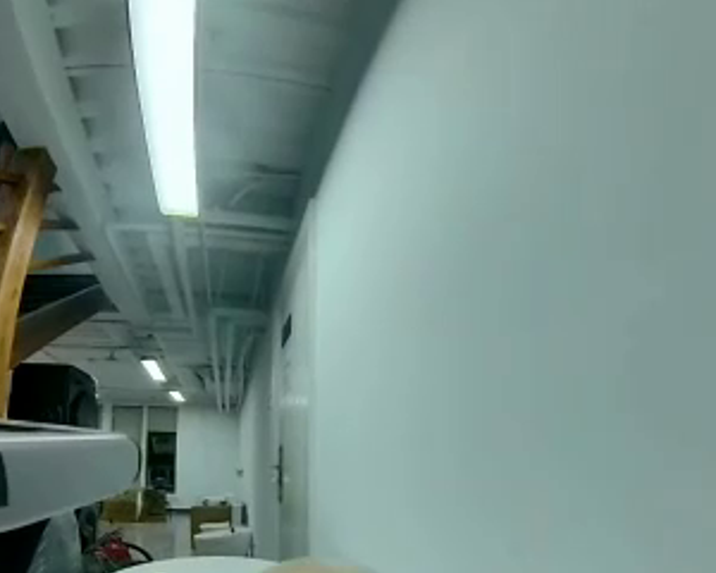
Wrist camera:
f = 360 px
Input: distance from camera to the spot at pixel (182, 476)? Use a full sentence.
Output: From the viewpoint of this photo, the spot at pixel (182, 476) is 264 cm away.
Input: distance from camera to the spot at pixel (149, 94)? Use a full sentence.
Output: From the viewpoint of this photo, the spot at pixel (149, 94) is 84 cm away.
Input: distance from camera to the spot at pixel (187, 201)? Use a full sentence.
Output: From the viewpoint of this photo, the spot at pixel (187, 201) is 119 cm away.
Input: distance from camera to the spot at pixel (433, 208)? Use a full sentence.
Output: From the viewpoint of this photo, the spot at pixel (433, 208) is 47 cm away.
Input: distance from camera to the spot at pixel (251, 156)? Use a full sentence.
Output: From the viewpoint of this photo, the spot at pixel (251, 156) is 137 cm away.
